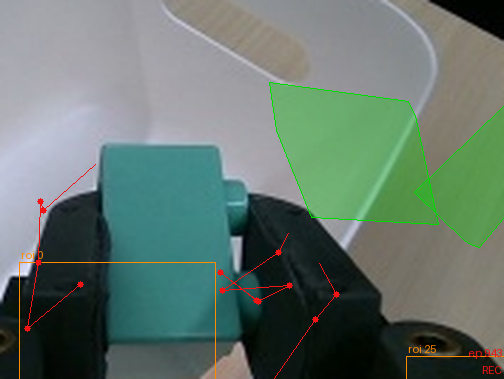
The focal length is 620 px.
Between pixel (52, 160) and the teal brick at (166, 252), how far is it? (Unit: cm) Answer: Just about 27.3 centimetres.
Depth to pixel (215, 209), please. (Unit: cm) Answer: About 9.4 centimetres.
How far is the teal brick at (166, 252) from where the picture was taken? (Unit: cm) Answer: About 8.9 centimetres.
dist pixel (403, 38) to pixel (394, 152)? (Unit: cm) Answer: Estimated: 6.8 centimetres.
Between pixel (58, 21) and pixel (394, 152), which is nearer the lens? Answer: Pixel (394, 152) is in front.
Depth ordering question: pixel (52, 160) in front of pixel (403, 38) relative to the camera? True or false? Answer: False
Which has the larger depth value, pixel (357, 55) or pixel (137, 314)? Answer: I'd go with pixel (357, 55).
